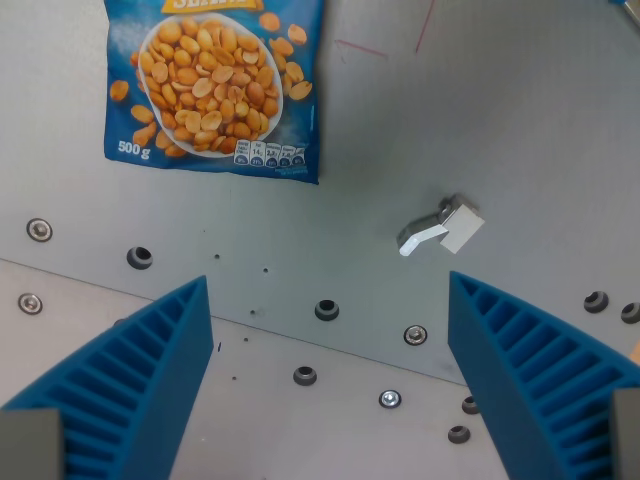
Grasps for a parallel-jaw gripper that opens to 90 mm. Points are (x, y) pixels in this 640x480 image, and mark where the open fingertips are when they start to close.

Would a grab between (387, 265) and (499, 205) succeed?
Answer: Yes

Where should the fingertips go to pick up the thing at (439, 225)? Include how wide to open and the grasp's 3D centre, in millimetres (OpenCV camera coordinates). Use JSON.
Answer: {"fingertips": [[418, 203], [458, 256]], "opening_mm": 48, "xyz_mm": [79, -11, 412]}

